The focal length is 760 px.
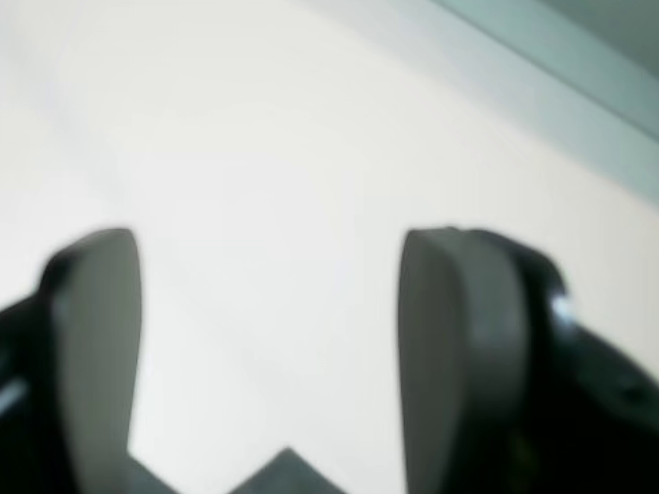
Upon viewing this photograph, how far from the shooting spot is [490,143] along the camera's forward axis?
0.446 m

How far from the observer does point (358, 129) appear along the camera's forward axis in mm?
397

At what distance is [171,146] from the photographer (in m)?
0.332

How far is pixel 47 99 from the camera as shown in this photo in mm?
312

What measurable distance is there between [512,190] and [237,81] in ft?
0.553

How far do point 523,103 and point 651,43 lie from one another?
4.65 inches

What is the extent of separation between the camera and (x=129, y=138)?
12.73 inches

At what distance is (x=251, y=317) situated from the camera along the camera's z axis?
1.016 feet

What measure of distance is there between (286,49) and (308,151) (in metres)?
0.061

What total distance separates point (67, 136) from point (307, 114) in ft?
0.405

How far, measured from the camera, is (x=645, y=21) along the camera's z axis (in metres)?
0.519

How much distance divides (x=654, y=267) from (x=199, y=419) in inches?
12.49

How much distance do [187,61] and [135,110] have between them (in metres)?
0.044

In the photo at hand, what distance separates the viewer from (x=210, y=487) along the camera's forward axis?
26.4 centimetres

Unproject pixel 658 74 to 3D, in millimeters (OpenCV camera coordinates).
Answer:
(225, -117, 551)

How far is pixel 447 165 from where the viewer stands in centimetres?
41.9

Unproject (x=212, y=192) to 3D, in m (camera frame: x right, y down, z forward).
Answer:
(-0.052, -0.023, 0.332)

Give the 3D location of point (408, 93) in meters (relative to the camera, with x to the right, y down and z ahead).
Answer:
(0.042, -0.083, 0.429)
